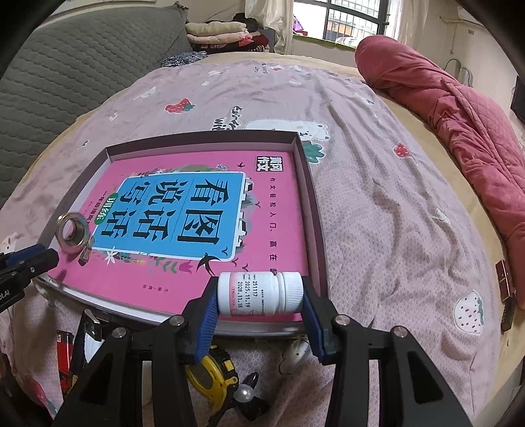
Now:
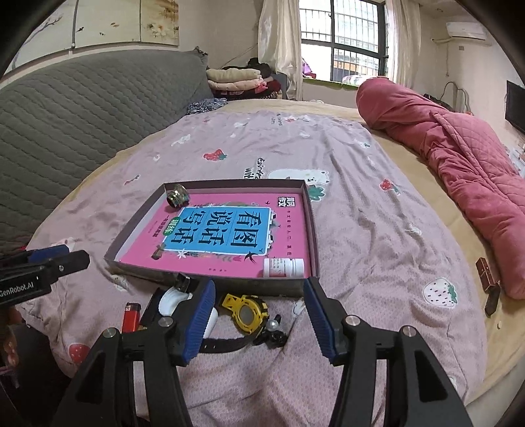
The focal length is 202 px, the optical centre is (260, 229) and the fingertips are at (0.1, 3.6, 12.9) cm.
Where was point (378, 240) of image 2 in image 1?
[404, 232]
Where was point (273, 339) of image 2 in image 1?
[246, 414]
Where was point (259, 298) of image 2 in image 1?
[220, 349]
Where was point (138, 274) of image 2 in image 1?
[61, 289]
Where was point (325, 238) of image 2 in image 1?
[330, 227]
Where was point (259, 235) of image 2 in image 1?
[223, 221]
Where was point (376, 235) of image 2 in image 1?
[402, 224]
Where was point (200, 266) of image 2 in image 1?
[131, 279]
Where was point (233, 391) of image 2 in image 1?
out of view
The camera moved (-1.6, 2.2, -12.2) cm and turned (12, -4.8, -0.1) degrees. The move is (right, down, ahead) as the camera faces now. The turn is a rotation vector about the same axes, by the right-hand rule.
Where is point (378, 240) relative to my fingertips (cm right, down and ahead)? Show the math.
Same point in image 1: (404, 232)
Lens distortion: too large to triangulate
Estimated depth: about 28.5 cm
Right of the camera: about 18.9 cm
Down from the camera: about 1.7 cm
From the fingertips = (right, down, depth) - fingertips = (18.9, 1.7, 28.5) - (0.1, 3.6, 12.9) = (18.8, -1.9, 15.6) cm
Between the fingers? no
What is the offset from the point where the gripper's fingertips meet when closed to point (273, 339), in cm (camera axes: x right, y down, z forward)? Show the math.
Same point in image 1: (246, 414)
Lens distortion: too large to triangulate
Estimated depth: about 18.8 cm
Right of the camera: about 1.3 cm
Down from the camera: about 11.4 cm
From the fingertips = (right, down, depth) - fingertips = (1.3, 11.4, 18.8) - (0.1, 3.6, 12.9) = (1.2, 7.8, 5.9) cm
Between the fingers? no
